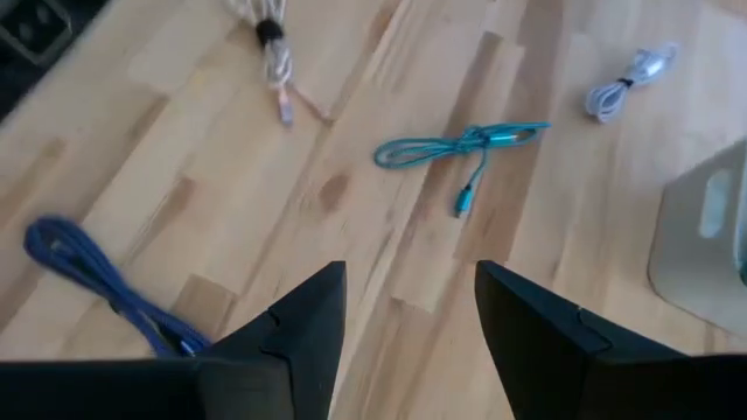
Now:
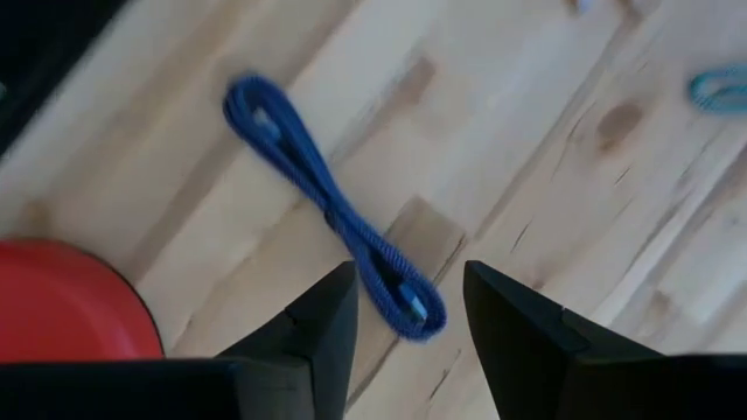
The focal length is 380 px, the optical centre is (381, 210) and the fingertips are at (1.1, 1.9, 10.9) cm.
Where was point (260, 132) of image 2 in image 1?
[56, 258]
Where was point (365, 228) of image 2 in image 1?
[147, 307]
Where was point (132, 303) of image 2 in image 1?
out of view
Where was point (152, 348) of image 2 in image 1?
out of view
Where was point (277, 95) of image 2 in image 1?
[68, 227]
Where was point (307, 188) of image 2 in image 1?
[99, 290]
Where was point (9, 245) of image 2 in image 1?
out of view
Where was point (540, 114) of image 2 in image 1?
[277, 197]
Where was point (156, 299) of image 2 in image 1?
out of view
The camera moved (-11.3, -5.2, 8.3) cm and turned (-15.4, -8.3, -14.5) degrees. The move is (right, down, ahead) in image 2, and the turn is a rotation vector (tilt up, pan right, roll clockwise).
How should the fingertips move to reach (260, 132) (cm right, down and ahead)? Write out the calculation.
Same point in image 1: (56, 258)
Lens distortion: small
Corrected for the turn = (56, 258) rotated by (15.4, 8.3, 14.5) degrees = (144, 86)
Disparity in x = 144 - 260 = -116 px
Pixels from centre = 144 - 381 = -237 px
Depth = (focal length * move right - pixels from centre * move ahead) / disparity = (380 * (-11.3) - (-237) * 8.3) / (-116) = (-4294 - (-1967.1)) / (-116) = -2326.9 / (-116) = 20.1 cm
Right of the camera = (x - centre x) * depth / focal length = (260 - 381) * 20.1 / 380 = -6.4 cm
Down from the camera = (y - centre y) * depth / focal length = (132 - 210) * 20.1 / 380 = -4.1 cm
From the fingertips = (right, down, depth) - fingertips = (-6.4, -4.1, 20.1) - (1.1, 1.9, 10.9) = (-7.5, -6.0, 9.2) cm
Between the fingers? no
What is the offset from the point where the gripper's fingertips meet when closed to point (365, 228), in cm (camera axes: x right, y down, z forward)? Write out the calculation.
Same point in image 1: (147, 307)
Lens distortion: small
Corrected for the turn = (147, 307) rotated by (15.4, 8.3, 14.5) degrees = (216, 151)
Disparity in x = 216 - 365 = -149 px
Pixels from centre = 216 - 381 = -165 px
Depth = (focal length * move right - pixels from centre * move ahead) / disparity = (380 * (-11.3) - (-165) * 8.3) / (-149) = (-4294 - (-1369.5)) / (-149) = -2924.5 / (-149) = 19.6 cm
Right of the camera = (x - centre x) * depth / focal length = (365 - 381) * 19.6 / 380 = -0.8 cm
Down from the camera = (y - centre y) * depth / focal length = (228 - 210) * 19.6 / 380 = 0.9 cm
From the fingertips = (right, down, depth) - fingertips = (-0.8, 0.9, 19.6) - (1.1, 1.9, 10.9) = (-1.9, -1.0, 8.7) cm
Between the fingers? no
